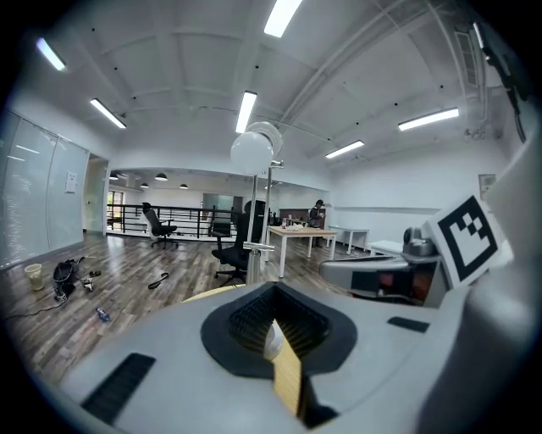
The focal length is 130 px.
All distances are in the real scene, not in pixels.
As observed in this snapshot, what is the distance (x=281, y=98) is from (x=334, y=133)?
68.54 inches

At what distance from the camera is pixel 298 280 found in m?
1.908

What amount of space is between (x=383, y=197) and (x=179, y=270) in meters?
5.267

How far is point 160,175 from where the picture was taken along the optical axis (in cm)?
410.0

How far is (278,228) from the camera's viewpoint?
2270 mm

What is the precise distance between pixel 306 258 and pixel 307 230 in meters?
1.074

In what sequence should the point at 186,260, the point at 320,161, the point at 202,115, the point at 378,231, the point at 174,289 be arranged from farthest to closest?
the point at 320,161
the point at 378,231
the point at 202,115
the point at 186,260
the point at 174,289

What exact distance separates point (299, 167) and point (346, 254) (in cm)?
331.5

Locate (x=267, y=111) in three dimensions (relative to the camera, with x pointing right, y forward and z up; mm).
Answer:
(-153, 2697, 2684)

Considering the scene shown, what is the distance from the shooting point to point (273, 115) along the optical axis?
2.831m

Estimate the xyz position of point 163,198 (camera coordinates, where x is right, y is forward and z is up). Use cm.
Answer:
(-566.3, 536.9, 96.4)

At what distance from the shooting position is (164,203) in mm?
5389

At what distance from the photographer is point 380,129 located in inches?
89.49

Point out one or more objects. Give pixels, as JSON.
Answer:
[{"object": "lamp", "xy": [256, 161]}]

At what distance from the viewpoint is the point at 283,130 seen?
3131 mm

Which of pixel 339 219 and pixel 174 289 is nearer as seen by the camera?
pixel 174 289

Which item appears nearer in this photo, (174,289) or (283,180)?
(174,289)

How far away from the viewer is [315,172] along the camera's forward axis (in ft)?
15.337
